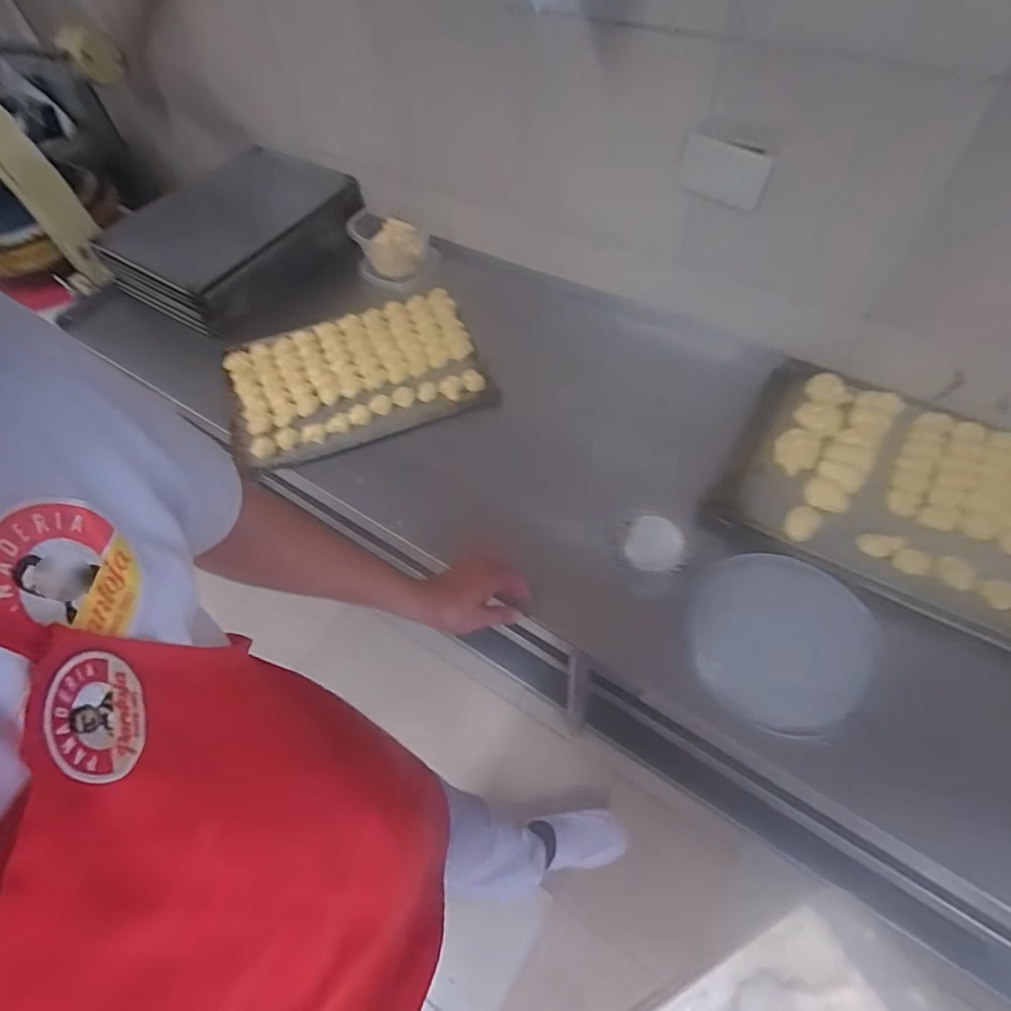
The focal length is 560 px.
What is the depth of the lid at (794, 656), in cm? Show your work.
Endpoints: (686, 642), (879, 642)
Actual size ≈ 23.5 cm
Apparent size = 879 - 686 = 193 px
Depth = focal length · actual size / apparent size = 560 · 23.5 / 193 = 68.2 cm
